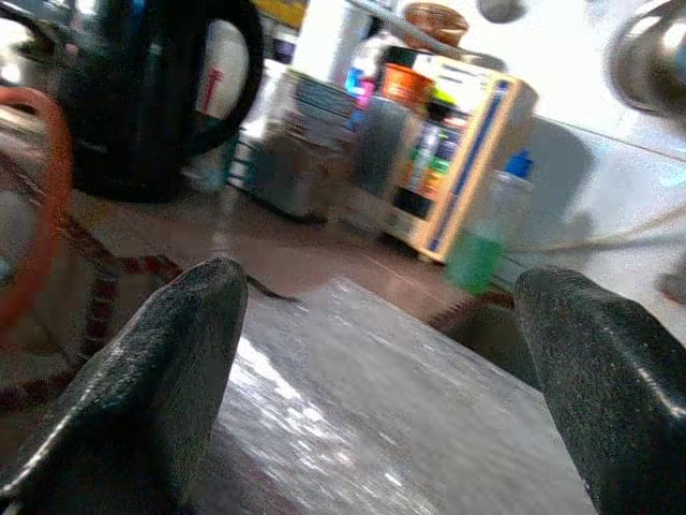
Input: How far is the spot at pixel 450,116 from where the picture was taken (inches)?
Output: 24.3 inches
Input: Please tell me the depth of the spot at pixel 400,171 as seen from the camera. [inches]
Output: 25.5 inches
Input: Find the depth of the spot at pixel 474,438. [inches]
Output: 11.5 inches
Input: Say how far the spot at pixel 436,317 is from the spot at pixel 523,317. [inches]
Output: 16.3 inches
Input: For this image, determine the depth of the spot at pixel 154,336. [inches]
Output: 2.5 inches
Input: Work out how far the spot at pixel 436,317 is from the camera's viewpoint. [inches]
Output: 19.9 inches
